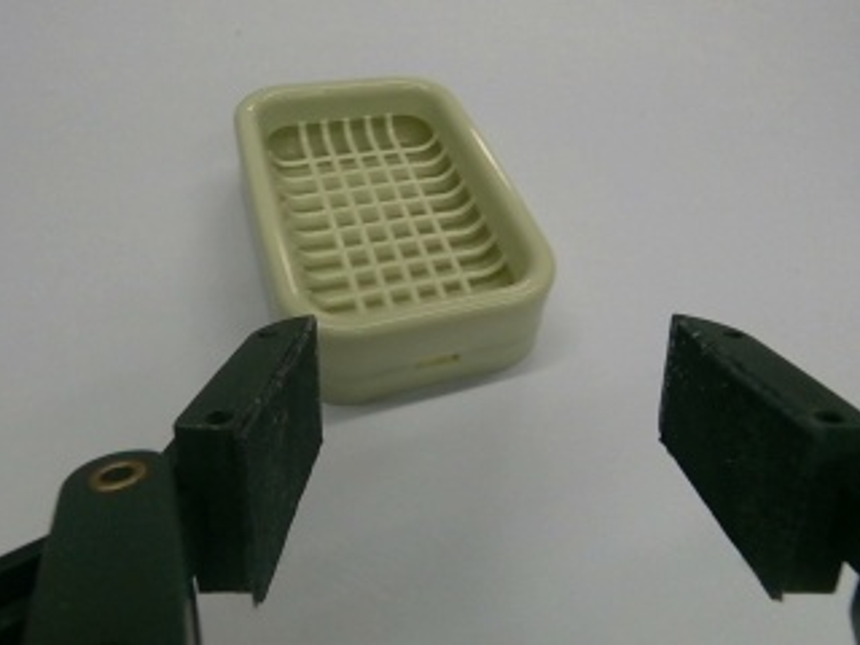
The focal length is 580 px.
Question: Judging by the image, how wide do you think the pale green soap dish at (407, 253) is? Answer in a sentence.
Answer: A grasp on the pale green soap dish at (407, 253) requires a jaw opening of about 8.4 centimetres.

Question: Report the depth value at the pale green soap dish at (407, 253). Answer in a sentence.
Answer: The distance from the camera to the pale green soap dish at (407, 253) is 19.9 centimetres.

